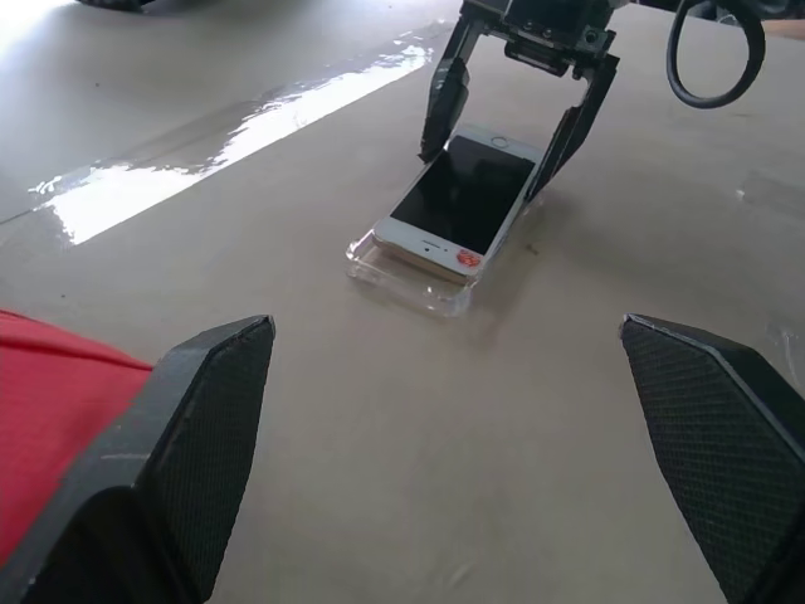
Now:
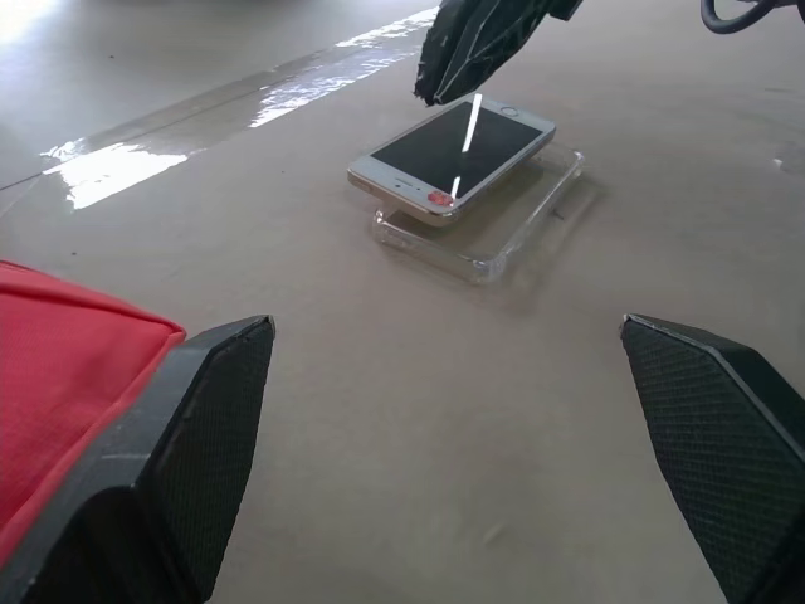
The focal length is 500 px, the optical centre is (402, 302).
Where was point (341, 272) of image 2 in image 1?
[320, 310]
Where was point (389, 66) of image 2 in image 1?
[374, 91]
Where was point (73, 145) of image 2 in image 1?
[62, 179]
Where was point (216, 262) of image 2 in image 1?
[201, 301]
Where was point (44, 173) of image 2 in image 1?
[33, 209]
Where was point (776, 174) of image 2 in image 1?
[739, 204]
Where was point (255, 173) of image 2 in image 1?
[240, 207]
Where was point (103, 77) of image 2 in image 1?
[92, 106]
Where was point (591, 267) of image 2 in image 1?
[557, 302]
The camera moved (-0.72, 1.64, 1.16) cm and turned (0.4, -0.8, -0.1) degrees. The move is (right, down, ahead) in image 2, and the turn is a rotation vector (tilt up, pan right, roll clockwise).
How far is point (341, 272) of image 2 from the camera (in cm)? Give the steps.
Match in image 1: (320, 310)
Lens distortion: small
With the camera's turn undone = (320, 310) rotated by (-0.4, 0.8, 0.1) degrees = (327, 313)
Parallax in y = 313 − 272 = 41 px
Pixels from centre = 313 − 302 = 11 px
Depth = (focal length × move down − pixels from centre × move ahead) / parallax = (500 × 1.64 − 11 × 1.16) / 41 = (820 − 12.76) / 41 = 807.24 / 41 = 19.7 cm
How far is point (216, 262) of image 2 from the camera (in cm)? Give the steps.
Match in image 1: (201, 301)
Lens distortion: small
With the camera's turn undone = (201, 301) rotated by (-0.4, 0.8, 0.1) degrees = (209, 304)
Parallax in y = 304 − 262 = 42 px
Pixels from centre = 304 − 302 = 2 px
Depth = (focal length × move down − pixels from centre × move ahead) / parallax = (500 × 1.64 − 2 × 1.16) / 42 = (820 − 2.32) / 42 = 817.68 / 42 = 19.5 cm
